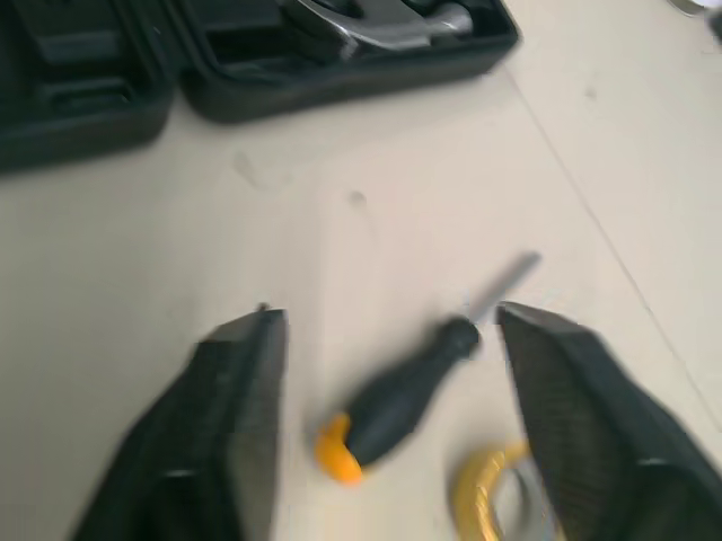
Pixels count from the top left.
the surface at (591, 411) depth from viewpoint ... 2.5 in
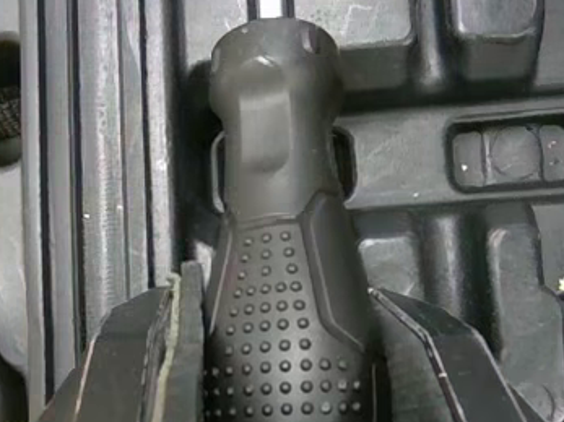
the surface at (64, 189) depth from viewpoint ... 4.2 in
